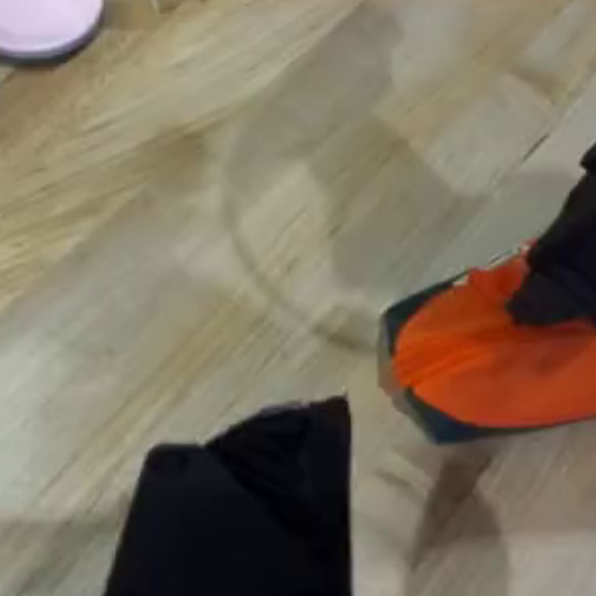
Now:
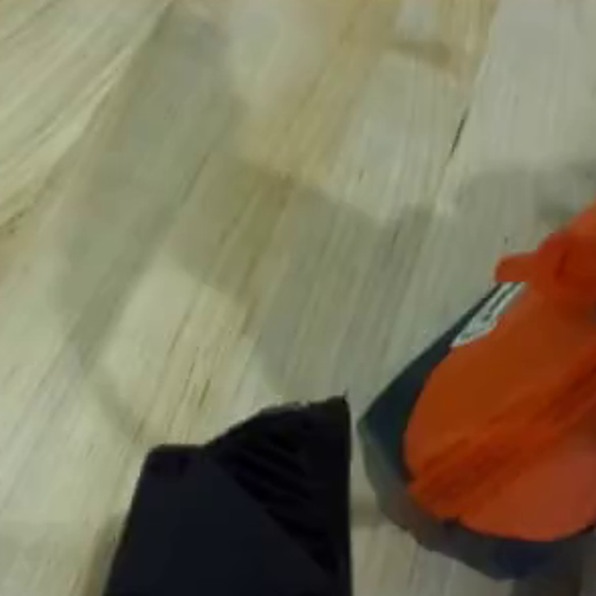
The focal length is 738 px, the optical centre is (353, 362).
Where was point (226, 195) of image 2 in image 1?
[351, 145]
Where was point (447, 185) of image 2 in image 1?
[507, 182]
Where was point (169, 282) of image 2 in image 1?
[298, 186]
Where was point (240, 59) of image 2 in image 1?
[395, 54]
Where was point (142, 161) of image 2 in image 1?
[306, 107]
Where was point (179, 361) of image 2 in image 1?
[284, 239]
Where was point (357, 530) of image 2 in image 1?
[356, 375]
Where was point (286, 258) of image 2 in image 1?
[376, 197]
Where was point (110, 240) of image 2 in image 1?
[269, 152]
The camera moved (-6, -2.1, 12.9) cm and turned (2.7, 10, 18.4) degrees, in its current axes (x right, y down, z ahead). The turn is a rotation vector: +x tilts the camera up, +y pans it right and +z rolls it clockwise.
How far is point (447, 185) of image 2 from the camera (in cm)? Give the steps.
Match in image 1: (507, 182)
Lens distortion: small
Corrected for the turn = (507, 182) rotated by (-2.7, -10, -18.4) degrees = (320, 202)
Disparity in x = 320 - 447 = -127 px
Pixels from centre = 320 - 353 = -33 px
Depth = (focal length * move right - pixels from centre * move ahead) / disparity = (738 * (-6) - (-33) * 12.9) / (-127) = (-4428 - (-425.7)) / (-127) = -4002.3 / (-127) = 31.5 cm
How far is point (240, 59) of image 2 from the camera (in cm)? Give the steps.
Match in image 1: (395, 54)
Lens distortion: small
Corrected for the turn = (395, 54) rotated by (-2.7, -10, -18.4) degrees = (174, 112)
Disparity in x = 174 - 240 = -66 px
Pixels from centre = 174 - 353 = -179 px
Depth = (focal length * move right - pixels from centre * move ahead) / disparity = (738 * (-6) - (-179) * 12.9) / (-66) = (-4428 - (-2309.1)) / (-66) = -2118.9 / (-66) = 32.1 cm
